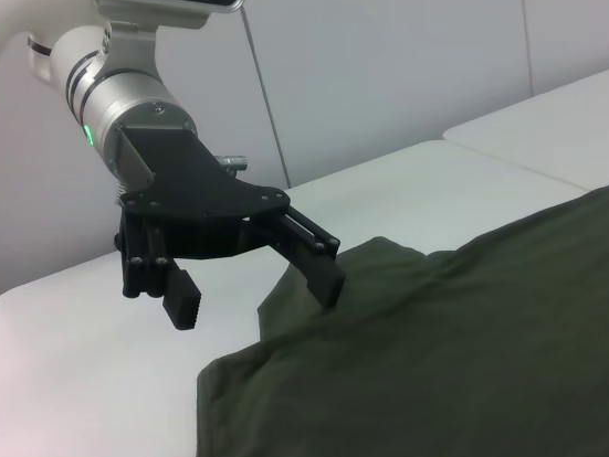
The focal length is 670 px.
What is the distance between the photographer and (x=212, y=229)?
346 mm

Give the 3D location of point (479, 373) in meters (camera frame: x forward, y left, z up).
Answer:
(0.448, -0.116, -0.097)

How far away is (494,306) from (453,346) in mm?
57

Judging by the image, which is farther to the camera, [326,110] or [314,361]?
[326,110]

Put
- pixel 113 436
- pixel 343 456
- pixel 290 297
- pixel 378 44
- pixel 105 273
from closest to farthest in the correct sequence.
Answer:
pixel 343 456
pixel 113 436
pixel 290 297
pixel 105 273
pixel 378 44

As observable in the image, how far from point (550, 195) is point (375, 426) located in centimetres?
35.1

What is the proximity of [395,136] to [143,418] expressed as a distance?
1.948 feet

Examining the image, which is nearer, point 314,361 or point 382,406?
point 382,406

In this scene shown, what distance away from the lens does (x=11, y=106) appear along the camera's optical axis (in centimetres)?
77.6

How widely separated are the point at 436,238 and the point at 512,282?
4.59 inches

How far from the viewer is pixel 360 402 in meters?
0.449

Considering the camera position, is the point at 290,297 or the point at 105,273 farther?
the point at 105,273

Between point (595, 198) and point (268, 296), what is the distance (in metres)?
0.321

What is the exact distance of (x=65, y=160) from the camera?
2.685 feet

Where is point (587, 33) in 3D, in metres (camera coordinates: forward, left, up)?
(0.990, -0.418, 0.288)

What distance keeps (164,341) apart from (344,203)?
286mm

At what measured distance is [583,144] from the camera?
30.00 inches

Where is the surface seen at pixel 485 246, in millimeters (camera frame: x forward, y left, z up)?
(597, -162, -16)

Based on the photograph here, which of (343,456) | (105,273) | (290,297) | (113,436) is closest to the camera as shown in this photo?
(343,456)

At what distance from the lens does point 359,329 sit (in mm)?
525

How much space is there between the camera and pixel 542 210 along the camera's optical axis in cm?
63.9

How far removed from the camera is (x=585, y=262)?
0.539 m

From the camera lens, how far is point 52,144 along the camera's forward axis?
0.808m
